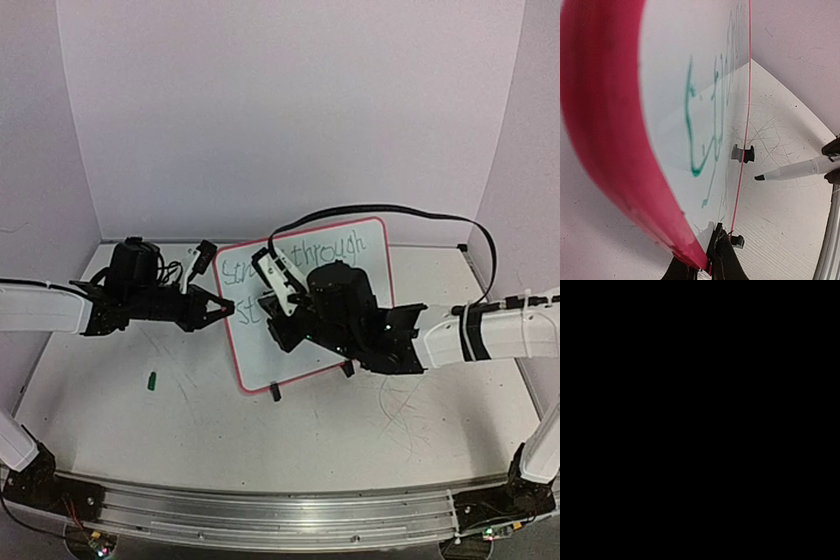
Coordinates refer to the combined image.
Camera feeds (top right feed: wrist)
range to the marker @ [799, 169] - 9.8 centimeters
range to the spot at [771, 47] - 60.8 centimeters
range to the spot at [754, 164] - 36.8 centimeters
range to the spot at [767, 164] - 38.3 centimeters
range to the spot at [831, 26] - 45.5 centimeters
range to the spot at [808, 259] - 28.9 centimeters
